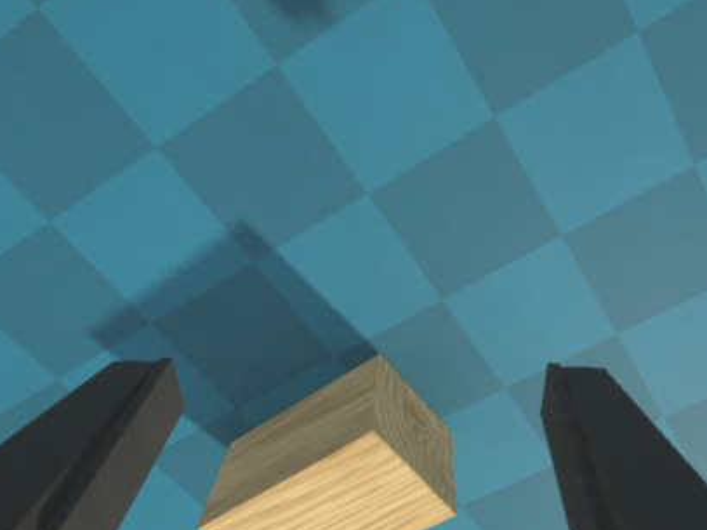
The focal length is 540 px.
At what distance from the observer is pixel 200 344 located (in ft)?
0.45

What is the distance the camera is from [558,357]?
128mm

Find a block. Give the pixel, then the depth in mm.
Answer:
(332, 480), 119 mm

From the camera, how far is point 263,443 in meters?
0.14

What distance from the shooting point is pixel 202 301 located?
0.13 m
